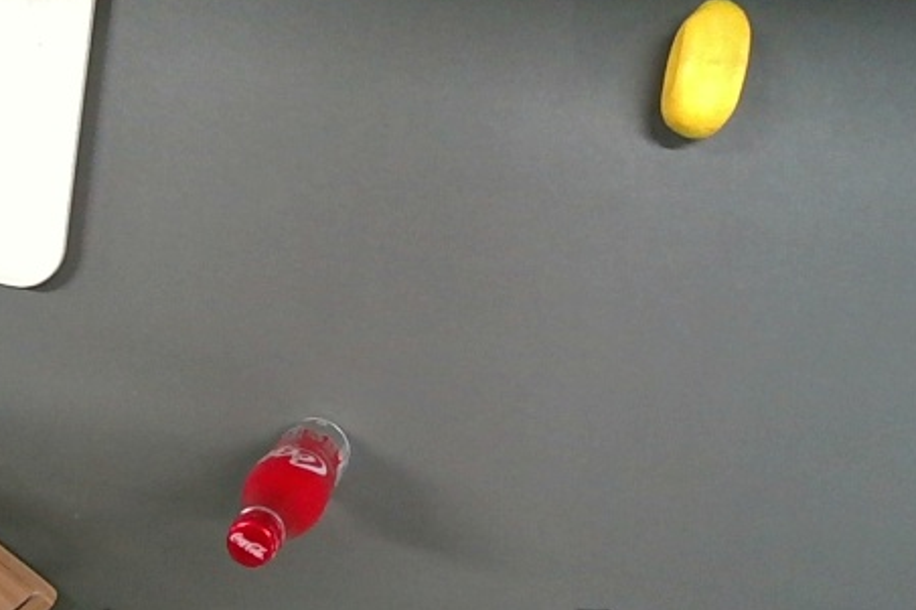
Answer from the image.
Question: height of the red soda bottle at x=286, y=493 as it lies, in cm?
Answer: 19

